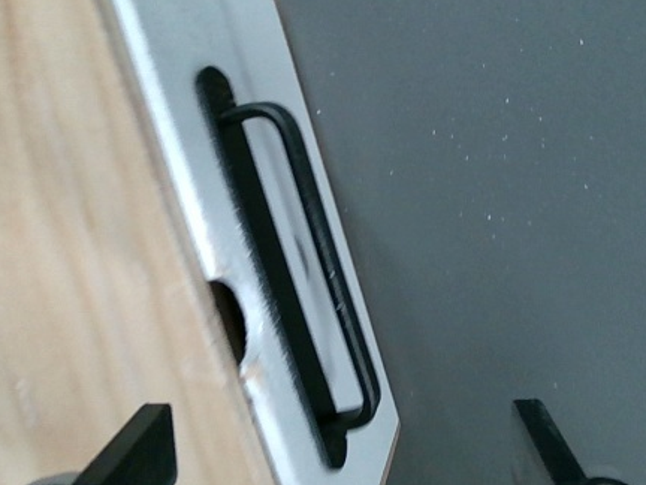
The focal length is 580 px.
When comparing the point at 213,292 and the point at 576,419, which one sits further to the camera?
the point at 576,419

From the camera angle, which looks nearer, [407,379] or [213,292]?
[213,292]

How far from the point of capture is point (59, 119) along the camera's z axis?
9.11 inches

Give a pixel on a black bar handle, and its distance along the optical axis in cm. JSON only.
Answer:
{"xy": [326, 247], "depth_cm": 26.9}

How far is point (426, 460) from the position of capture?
1.549ft

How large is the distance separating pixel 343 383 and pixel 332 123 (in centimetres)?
19.6

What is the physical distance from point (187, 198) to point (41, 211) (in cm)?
6.0

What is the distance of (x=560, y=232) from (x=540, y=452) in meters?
0.30

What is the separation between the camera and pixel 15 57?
0.753 feet

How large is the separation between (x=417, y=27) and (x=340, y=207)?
0.14 metres

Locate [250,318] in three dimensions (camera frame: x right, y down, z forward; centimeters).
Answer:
(-3.2, 3.4, 26.5)

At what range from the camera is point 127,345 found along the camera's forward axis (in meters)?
0.25

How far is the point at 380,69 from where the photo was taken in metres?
0.40

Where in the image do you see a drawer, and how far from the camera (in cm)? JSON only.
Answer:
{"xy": [184, 80], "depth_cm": 25.0}

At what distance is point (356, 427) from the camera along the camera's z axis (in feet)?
0.97

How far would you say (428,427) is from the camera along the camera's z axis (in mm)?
464

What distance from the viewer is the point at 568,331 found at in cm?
41.1

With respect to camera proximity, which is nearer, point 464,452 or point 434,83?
point 434,83

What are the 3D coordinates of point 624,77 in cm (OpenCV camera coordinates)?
(19.7, -10.8, 35.6)
